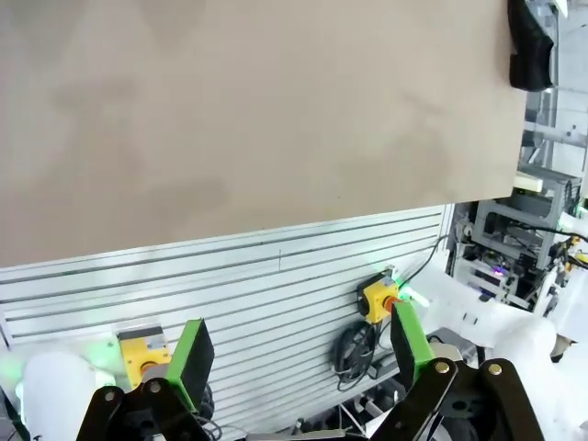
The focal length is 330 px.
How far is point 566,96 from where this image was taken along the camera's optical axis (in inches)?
107.04

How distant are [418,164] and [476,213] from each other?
2292 mm

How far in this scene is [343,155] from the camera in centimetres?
40.3

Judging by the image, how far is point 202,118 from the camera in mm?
297

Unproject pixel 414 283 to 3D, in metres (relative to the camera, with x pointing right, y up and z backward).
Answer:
(0.290, -0.140, -0.767)

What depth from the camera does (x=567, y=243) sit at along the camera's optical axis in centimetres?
205.1

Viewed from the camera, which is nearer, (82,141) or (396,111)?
(82,141)

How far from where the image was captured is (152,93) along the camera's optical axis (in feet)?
0.868

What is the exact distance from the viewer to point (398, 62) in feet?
1.315

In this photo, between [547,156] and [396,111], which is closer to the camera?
[396,111]

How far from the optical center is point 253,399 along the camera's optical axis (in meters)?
0.662

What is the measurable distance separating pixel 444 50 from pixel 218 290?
0.537 metres

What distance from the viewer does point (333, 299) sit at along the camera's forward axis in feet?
2.255

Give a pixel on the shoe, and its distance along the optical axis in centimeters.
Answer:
(532, 44), 49.9 centimeters

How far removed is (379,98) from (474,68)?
0.868 ft

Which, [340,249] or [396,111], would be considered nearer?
[396,111]

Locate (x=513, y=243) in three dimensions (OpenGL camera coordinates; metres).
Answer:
(1.804, -0.143, -2.355)

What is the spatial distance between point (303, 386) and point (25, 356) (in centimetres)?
60.2
